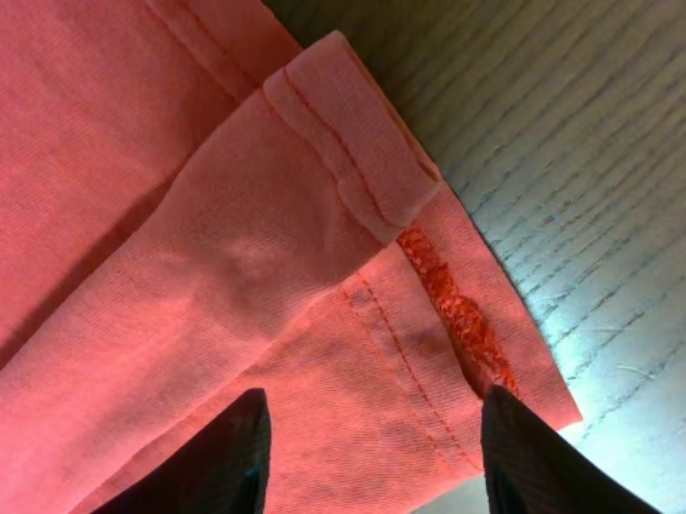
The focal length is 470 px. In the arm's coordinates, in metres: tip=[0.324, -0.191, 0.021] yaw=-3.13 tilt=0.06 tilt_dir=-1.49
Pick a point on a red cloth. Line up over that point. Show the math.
Red cloth: pixel (112, 314)
Going straight down, the gripper lands at: (373, 349)
Offset right in the image ≈ -0.065 m
Offset up in the image ≈ 0.012 m
Image right, in the arm's axes = (cos(yaw), sin(yaw)) = (cos(-3.13), sin(-3.13)) = (-1.000, -0.012)
Image up, in the arm's axes = (-sin(yaw), cos(yaw)) = (0.012, -1.000)
Move = offset right × image right + offset up × image up = -0.065 × (-1.000, -0.012) + 0.012 × (0.012, -1.000) = (0.065, -0.011) m
Goal = tip + move = (0.324, -0.191) + (0.065, -0.011) = (0.389, -0.202) m
Distance to move = √(0.065² + (-0.011)²) = 0.066 m
Lined up before the move (within 0.02 m)? 0.066 ≥ 0.02, so no
